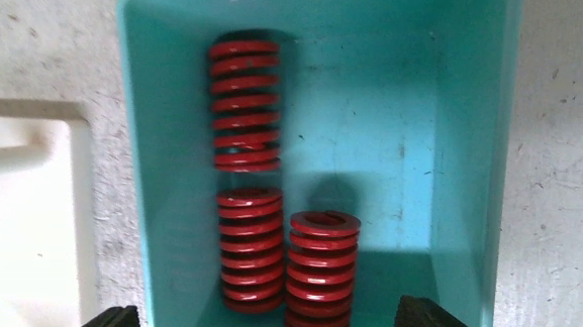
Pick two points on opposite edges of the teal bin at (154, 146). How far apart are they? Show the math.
Physical size ~ 10.7 cm
Edge pixels: (135, 186), (502, 186)
Size in pixels = 502 - 135 = 367 px
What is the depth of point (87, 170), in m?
0.215
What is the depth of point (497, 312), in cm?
17.0
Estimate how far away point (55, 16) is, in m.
0.205
